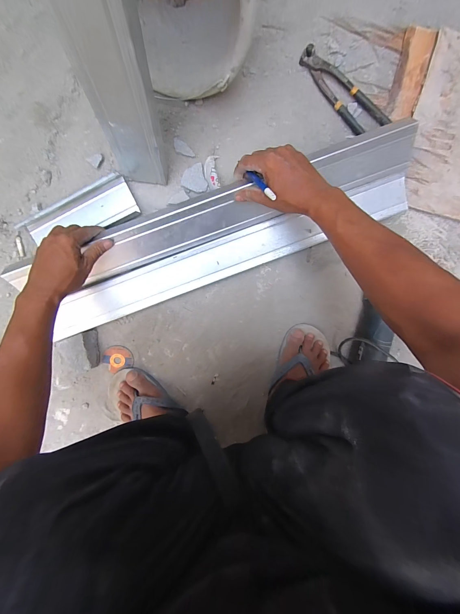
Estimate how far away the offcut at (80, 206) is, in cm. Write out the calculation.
Opposite edges: (31, 237), (131, 192)
Physical size ≈ 20.8 cm
Apparent size = √((131 − 31)² + (237 − 192)²) = 110 px
Focal length ≈ 260 px
Distance from the camera = focal length × physical size / apparent size = 260 × 20.8 / 110 = 49.2 cm
